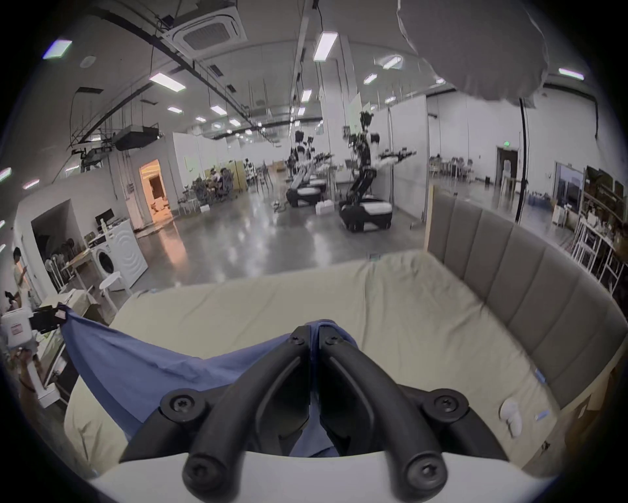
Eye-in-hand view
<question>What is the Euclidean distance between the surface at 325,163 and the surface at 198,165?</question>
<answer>5.79m</answer>
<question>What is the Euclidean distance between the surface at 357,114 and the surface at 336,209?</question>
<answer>1.94m</answer>
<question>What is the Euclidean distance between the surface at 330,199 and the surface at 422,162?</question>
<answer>1.77m</answer>
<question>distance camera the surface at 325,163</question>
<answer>3.57m</answer>
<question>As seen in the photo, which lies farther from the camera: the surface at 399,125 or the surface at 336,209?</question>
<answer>the surface at 336,209</answer>
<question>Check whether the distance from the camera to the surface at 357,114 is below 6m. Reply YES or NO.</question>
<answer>YES</answer>
